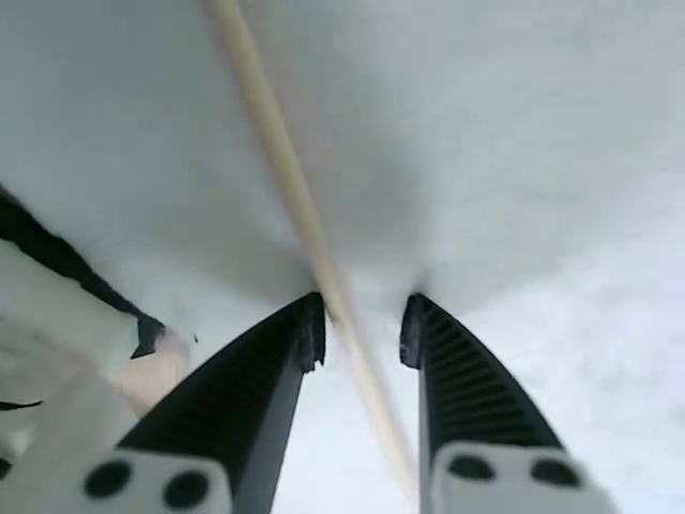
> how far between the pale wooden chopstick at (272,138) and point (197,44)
26 millimetres or so.
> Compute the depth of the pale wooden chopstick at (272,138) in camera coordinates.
119 millimetres from the camera.
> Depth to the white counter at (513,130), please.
Depth: 110 millimetres.
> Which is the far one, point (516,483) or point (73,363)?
I think point (73,363).
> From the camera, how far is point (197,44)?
Looks like 110 millimetres.
